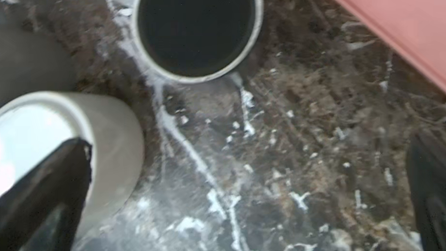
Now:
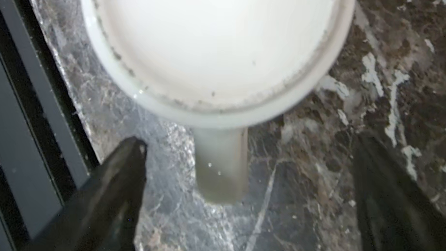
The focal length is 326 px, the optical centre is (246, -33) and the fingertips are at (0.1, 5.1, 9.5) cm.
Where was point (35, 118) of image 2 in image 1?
out of view
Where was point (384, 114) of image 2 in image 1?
[229, 233]
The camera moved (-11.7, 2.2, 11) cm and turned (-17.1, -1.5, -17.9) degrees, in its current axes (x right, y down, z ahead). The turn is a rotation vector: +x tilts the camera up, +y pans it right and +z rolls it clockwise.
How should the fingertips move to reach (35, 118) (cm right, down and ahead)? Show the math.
In image 1: out of view, so can't triangulate
Depth ~ 16.6 cm
Right of the camera ~ -10.8 cm
Down from the camera ~ 7.2 cm
Offset = (right, down, depth) - fingertips = (-10.8, 7.2, 16.6) - (0.1, 5.1, 9.5) = (-10.9, 2.1, 7.1) cm
Between the fingers? no
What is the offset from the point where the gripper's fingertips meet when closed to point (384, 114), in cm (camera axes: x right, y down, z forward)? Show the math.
In image 1: (229, 233)
Lens distortion: small
With the camera's turn undone = (229, 233) rotated by (17.1, 1.5, 17.9) degrees = (185, 87)
Shift in x = 185 - 384 = -199 px
Pixels from centre = 185 - 246 = -61 px
Depth = (focal length * move right - pixels from centre * move ahead) / shift = (326 * (-11.7) - (-61) * 11) / (-199) = (-3814.2 - (-671)) / (-199) = -3143.2 / (-199) = 15.8 cm
Right of the camera ~ 6.7 cm
Down from the camera ~ 6.6 cm
Offset = (right, down, depth) - fingertips = (6.7, 6.6, 15.8) - (0.1, 5.1, 9.5) = (6.6, 1.5, 6.3) cm
Between the fingers? no
